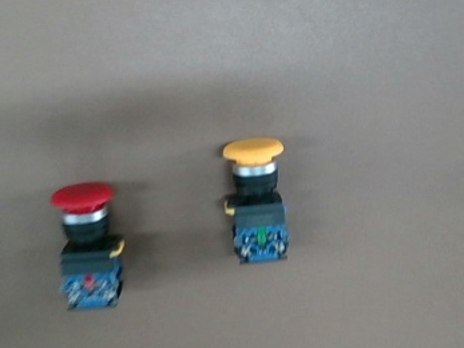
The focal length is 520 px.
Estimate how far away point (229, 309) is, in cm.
38.1
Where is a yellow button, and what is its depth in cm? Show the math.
Pixel: (253, 202)
Endpoints: (250, 138), (258, 261)
Span in the image = sqrt((258 - 250)^2 + (261 - 138)^2) = 123 px
Physical span: about 8.2 cm
Distance = focal length * physical span / span in the image = 520 * 8.2 / 123 = 34.7 cm
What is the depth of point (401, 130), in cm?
36.4
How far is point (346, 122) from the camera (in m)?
0.359
